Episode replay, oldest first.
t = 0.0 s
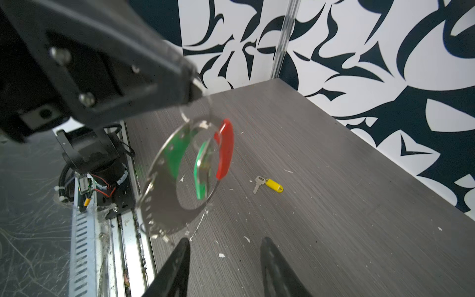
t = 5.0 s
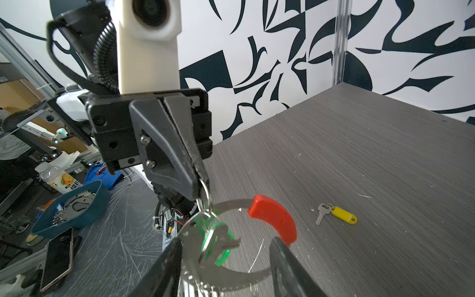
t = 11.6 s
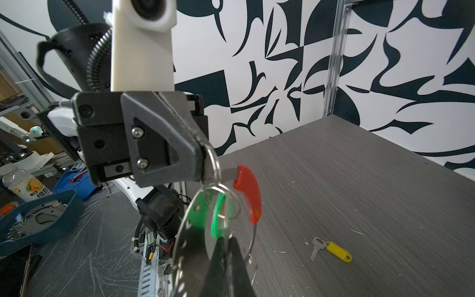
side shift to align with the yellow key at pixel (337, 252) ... right by 237 millimetres
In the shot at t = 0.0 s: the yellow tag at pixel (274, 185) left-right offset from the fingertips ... right by 127 millimetres
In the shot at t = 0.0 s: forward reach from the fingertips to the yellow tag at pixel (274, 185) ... 283 millimetres
